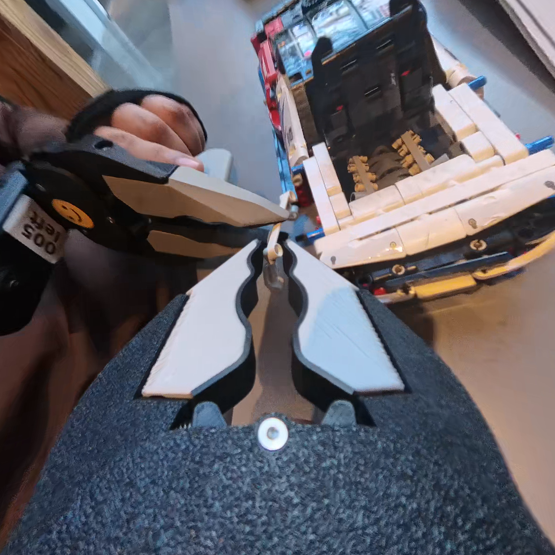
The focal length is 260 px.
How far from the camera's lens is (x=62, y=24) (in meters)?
3.26

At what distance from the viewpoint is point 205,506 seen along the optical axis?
44 mm

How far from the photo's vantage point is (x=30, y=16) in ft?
2.11

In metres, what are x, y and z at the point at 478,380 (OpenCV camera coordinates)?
(0.097, 0.049, 0.127)

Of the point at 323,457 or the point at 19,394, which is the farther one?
the point at 19,394

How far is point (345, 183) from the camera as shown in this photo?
15.7 cm

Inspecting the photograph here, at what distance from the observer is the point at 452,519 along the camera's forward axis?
0.141 ft

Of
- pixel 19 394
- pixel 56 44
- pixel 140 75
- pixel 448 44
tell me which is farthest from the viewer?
pixel 140 75

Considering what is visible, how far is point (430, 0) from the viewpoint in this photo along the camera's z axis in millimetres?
220

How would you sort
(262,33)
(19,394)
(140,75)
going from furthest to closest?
1. (140,75)
2. (262,33)
3. (19,394)

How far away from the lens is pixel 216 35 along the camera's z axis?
0.37m

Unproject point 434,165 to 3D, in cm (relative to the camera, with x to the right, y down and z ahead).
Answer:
(8.0, -5.8, 13.1)

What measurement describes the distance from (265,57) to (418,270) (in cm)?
21.8

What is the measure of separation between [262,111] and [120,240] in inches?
7.73

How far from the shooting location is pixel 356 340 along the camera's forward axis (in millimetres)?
78

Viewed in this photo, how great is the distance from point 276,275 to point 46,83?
972 mm

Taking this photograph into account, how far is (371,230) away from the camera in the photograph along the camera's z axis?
0.413 feet

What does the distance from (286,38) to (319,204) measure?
126 millimetres

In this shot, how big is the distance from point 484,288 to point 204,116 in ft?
1.09

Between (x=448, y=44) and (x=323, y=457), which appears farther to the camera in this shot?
(x=448, y=44)

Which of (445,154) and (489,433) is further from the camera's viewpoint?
(445,154)

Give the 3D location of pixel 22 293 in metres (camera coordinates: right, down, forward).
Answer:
(-0.146, 0.009, 0.148)

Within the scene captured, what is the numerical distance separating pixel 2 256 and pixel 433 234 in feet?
0.72
